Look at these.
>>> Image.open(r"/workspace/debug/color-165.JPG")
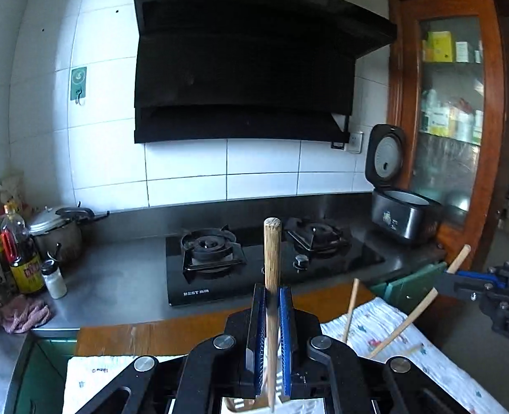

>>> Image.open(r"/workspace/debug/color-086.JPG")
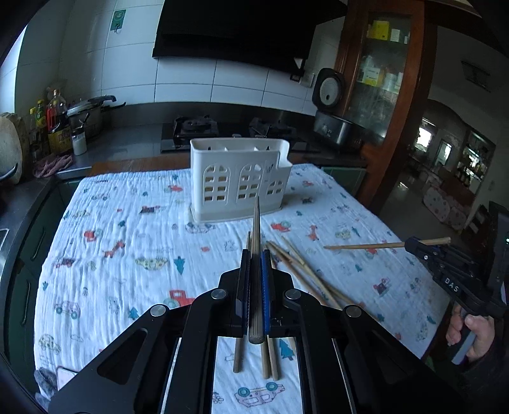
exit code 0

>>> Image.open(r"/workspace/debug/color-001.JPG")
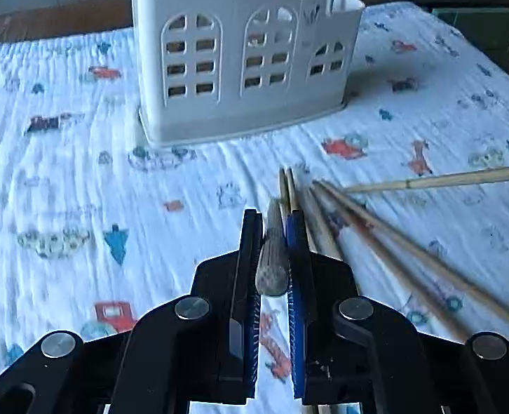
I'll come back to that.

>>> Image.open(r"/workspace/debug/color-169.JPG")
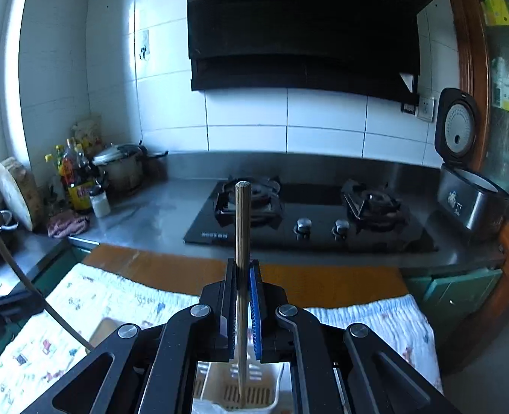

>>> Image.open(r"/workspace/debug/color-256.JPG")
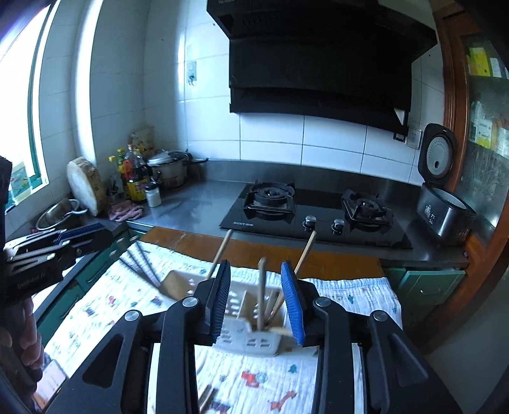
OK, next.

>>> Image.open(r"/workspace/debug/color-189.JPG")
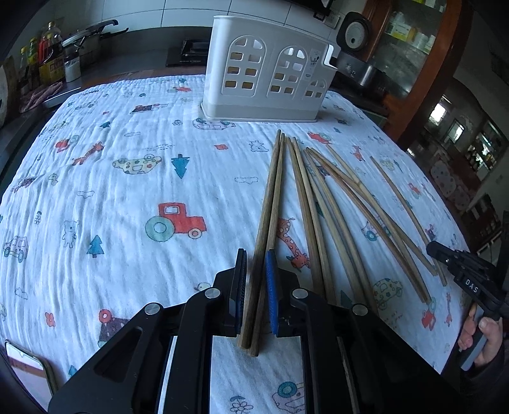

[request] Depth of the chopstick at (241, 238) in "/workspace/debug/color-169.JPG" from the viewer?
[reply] 0.110 metres
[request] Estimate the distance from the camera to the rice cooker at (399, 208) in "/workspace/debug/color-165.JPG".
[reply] 0.931 metres
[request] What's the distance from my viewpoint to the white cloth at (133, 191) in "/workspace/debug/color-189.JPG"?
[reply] 0.145 metres
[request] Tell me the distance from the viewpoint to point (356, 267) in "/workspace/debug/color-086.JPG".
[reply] 0.329 metres
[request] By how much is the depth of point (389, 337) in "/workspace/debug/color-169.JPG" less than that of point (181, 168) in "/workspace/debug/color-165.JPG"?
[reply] 0.691 metres
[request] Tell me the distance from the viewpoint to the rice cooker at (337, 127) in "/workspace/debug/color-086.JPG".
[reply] 0.994 metres
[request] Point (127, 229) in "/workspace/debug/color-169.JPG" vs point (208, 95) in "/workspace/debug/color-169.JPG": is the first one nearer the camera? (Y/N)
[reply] Y
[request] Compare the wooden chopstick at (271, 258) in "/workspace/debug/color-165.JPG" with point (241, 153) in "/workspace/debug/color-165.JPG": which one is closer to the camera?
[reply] The wooden chopstick at (271, 258) in "/workspace/debug/color-165.JPG"
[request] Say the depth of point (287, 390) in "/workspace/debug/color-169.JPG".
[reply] 0.246 metres
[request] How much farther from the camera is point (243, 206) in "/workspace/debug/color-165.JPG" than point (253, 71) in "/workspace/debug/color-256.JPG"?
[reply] 0.388 metres
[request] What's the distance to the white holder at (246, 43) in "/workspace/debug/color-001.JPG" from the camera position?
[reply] 0.308 metres
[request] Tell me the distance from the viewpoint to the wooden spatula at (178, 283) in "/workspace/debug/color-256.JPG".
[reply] 0.303 metres
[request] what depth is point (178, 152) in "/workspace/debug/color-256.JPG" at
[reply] 0.937 metres
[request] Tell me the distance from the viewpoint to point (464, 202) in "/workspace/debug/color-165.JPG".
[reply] 0.895 metres
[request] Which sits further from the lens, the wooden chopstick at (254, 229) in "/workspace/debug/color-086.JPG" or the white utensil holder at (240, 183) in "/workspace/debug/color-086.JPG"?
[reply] The white utensil holder
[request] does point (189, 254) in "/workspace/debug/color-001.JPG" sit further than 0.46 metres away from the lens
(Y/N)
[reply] N
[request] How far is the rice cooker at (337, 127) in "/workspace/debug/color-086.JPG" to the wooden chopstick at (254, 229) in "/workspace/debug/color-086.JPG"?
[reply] 1.064 metres
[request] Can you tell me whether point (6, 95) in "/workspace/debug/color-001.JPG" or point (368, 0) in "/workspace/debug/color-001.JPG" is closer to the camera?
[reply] Point (6, 95) in "/workspace/debug/color-001.JPG"
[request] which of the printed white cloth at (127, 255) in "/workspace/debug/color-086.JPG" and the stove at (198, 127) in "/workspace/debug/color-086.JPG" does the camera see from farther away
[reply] The stove
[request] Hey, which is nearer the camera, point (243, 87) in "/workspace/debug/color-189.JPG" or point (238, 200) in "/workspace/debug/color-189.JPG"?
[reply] Point (238, 200) in "/workspace/debug/color-189.JPG"
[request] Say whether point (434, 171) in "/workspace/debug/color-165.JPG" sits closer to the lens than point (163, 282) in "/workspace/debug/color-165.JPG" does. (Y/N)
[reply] N
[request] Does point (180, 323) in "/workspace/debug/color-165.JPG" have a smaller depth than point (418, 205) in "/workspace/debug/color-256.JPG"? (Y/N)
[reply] Y
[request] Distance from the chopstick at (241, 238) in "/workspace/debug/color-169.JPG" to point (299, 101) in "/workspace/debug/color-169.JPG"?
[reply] 0.862 metres
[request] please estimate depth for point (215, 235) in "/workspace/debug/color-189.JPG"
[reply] 0.141 metres
